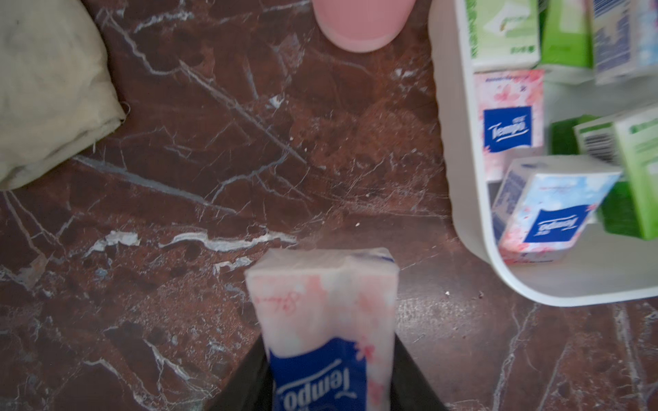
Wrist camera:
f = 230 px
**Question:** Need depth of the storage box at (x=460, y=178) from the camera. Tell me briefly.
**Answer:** Looking through the camera, the storage box at (x=460, y=178) is about 16.6 cm away.

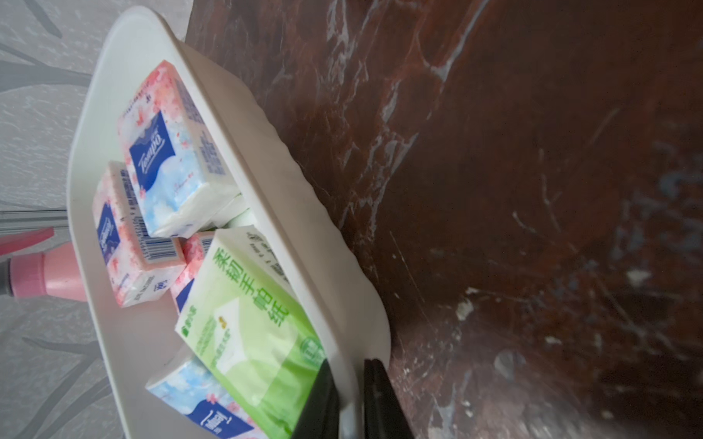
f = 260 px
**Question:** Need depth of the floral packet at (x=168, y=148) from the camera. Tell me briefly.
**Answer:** Looking through the camera, the floral packet at (x=168, y=148) is about 12.7 cm away.

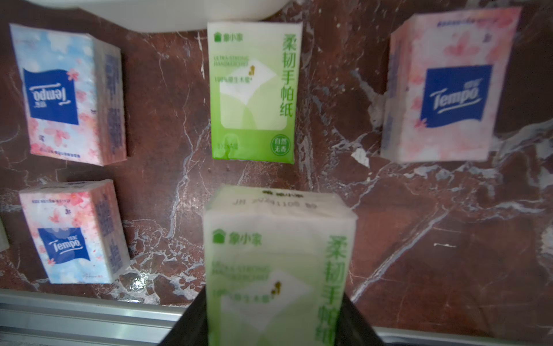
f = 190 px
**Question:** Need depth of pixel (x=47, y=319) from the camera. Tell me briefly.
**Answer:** Looking through the camera, pixel (x=47, y=319) is about 20.5 cm away.

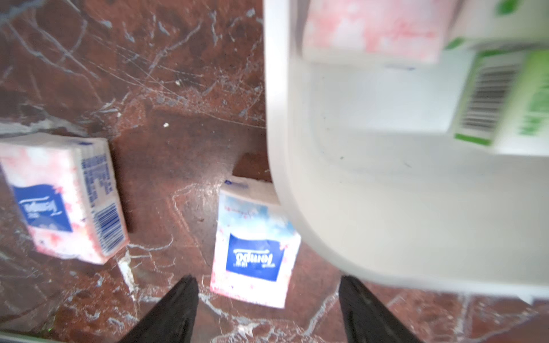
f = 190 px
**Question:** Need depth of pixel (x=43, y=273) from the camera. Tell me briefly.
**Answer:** Looking through the camera, pixel (x=43, y=273) is about 17.9 cm away.

